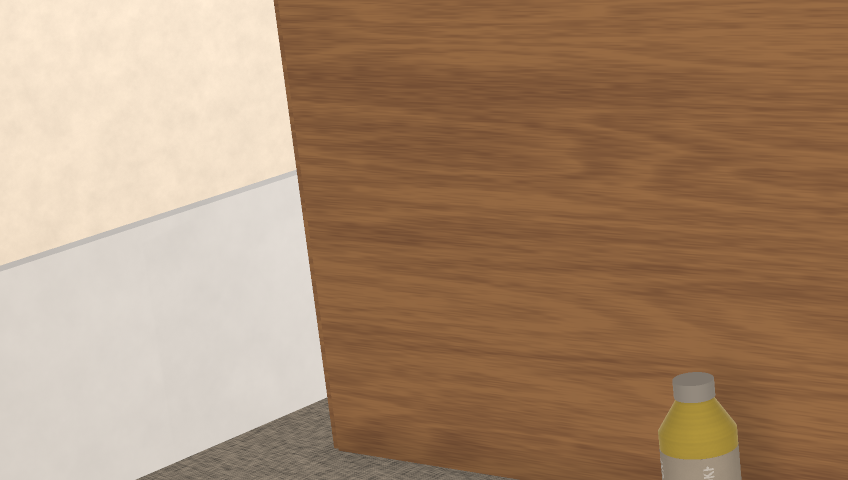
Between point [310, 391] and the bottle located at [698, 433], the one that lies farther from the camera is point [310, 391].
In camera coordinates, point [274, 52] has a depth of 4.89m.
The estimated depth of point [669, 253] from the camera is 1.54m.
